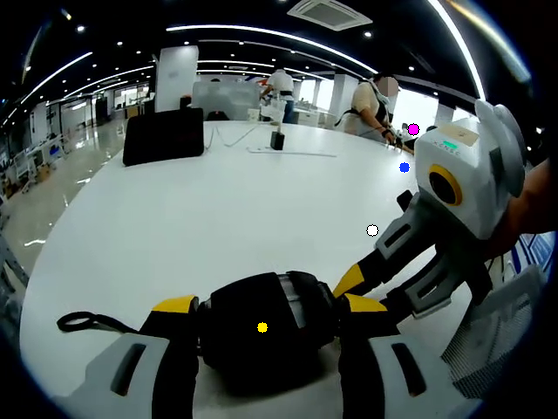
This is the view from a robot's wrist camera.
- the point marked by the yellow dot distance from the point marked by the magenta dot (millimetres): 5967
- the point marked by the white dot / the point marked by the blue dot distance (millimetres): 778
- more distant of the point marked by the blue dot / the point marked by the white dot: point marked by the blue dot
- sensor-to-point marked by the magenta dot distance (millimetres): 3806
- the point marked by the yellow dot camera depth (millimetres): 72
